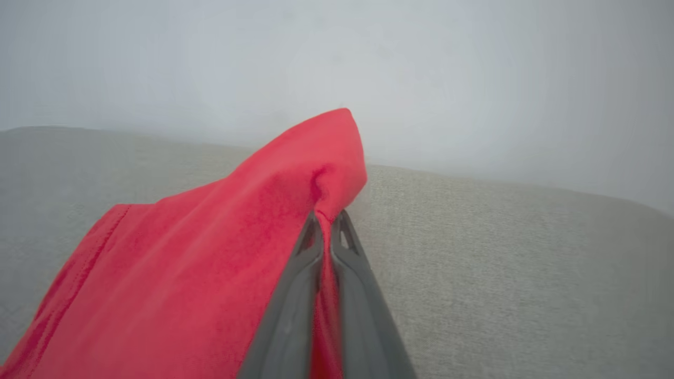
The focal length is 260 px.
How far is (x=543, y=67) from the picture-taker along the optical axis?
33.0 cm

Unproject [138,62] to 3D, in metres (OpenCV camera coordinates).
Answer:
(-0.358, -0.262, 0.442)

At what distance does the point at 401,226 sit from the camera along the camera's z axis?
0.225 m

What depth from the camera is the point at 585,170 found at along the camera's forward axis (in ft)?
1.316

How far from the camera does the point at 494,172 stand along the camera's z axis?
0.439 metres

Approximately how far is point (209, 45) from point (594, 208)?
555 mm

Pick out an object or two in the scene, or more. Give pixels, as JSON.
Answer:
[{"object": "garment", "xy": [210, 253]}]

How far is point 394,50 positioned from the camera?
0.357m

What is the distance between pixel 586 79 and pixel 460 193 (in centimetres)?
26.9

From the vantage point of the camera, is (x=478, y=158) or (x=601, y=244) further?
(x=478, y=158)

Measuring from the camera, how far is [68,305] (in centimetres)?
17.8

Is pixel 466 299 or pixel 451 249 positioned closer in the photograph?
pixel 466 299

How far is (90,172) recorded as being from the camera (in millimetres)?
297

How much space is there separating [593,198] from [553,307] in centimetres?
17.5

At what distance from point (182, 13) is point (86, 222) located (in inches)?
13.58

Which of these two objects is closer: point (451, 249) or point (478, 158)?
point (451, 249)

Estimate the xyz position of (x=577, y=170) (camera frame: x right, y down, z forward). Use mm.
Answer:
(390, -62, 404)

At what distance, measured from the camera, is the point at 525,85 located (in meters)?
0.348
